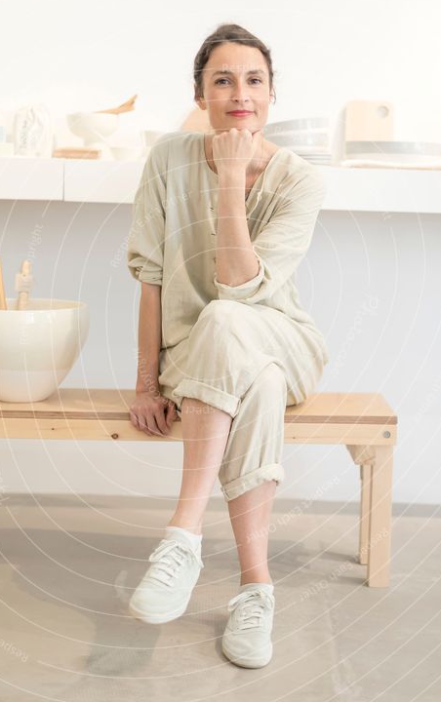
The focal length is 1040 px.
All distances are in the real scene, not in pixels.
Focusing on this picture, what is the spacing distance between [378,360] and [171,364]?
63cm

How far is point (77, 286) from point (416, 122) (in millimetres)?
727

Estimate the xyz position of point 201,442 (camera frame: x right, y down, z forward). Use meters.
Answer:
(-0.03, 0.12, 1.37)

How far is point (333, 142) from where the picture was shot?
1.99 metres

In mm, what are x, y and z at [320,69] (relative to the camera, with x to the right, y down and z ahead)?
(190, -536, 1970)

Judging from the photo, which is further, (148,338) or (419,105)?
(419,105)

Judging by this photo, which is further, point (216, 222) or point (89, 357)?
point (89, 357)

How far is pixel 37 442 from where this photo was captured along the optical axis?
6.91ft

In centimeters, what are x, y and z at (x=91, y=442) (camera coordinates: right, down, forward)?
(-26, 18, 211)

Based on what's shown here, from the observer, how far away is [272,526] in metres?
1.90

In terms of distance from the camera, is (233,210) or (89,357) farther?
(89,357)

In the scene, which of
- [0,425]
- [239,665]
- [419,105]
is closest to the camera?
[239,665]

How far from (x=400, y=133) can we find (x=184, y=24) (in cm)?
46

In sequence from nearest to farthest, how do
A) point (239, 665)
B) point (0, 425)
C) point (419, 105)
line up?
point (239, 665) → point (0, 425) → point (419, 105)

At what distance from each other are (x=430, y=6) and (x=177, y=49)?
19.2 inches

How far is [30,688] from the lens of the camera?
4.10 feet

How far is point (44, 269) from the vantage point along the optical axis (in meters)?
2.04

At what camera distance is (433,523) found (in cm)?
196

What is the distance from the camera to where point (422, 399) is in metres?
2.09

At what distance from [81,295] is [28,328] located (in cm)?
47

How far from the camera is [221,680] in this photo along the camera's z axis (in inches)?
50.5

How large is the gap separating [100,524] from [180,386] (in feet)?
1.91

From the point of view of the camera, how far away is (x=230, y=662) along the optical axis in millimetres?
1336
